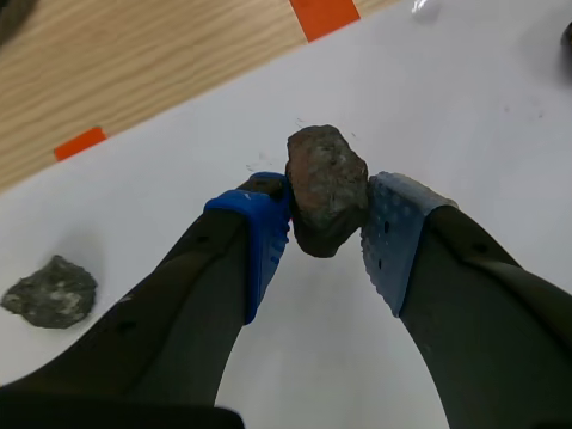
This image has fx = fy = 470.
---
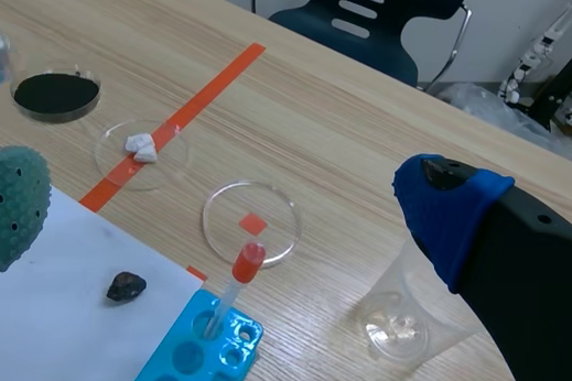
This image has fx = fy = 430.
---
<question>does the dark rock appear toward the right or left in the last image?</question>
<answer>Left.</answer>
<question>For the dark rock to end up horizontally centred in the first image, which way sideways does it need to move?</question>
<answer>Right.</answer>
